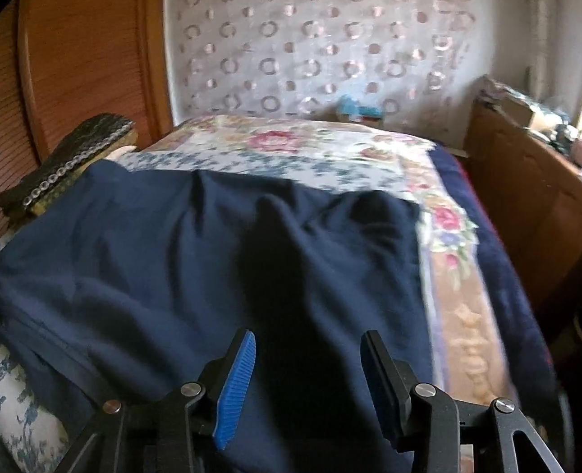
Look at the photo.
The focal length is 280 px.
The range from the camera to pixel (459, 225) is 0.80 meters.
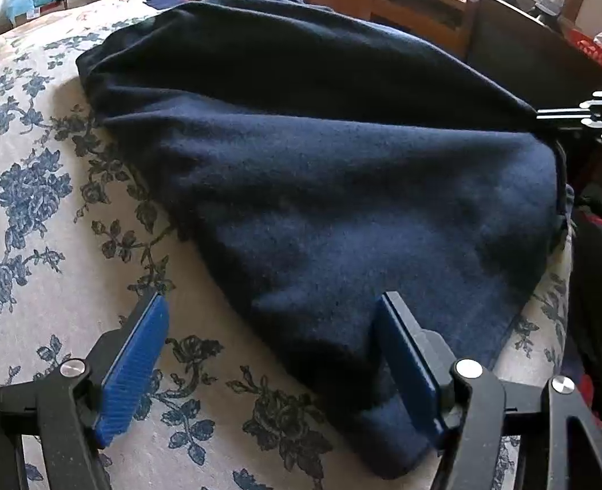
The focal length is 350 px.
The range from the camera to pixel (270, 481) is 0.11 meters.
